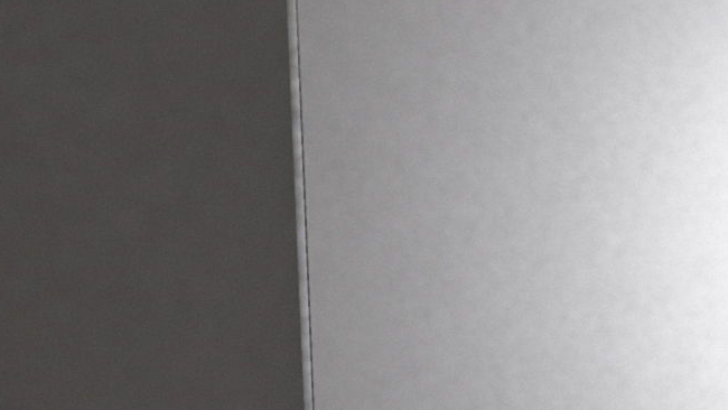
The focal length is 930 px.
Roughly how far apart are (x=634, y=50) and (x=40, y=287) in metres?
0.244

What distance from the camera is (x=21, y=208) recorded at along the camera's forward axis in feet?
1.212

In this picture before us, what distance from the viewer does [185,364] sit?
1.152ft

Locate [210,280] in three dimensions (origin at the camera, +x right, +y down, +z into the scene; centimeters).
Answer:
(-5.6, 2.8, 33.9)

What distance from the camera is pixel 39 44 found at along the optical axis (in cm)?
35.1

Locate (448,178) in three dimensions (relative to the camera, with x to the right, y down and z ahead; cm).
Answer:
(2.8, -0.9, 31.2)

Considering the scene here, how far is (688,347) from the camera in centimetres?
33.4

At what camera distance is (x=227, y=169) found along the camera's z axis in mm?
328

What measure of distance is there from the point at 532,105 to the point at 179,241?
0.447 ft

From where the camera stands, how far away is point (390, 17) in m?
0.300

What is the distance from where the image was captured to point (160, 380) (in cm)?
35.7

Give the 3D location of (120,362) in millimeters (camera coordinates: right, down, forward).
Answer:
(-95, 61, 364)

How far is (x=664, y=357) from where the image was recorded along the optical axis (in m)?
0.334

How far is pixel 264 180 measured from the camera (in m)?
0.322
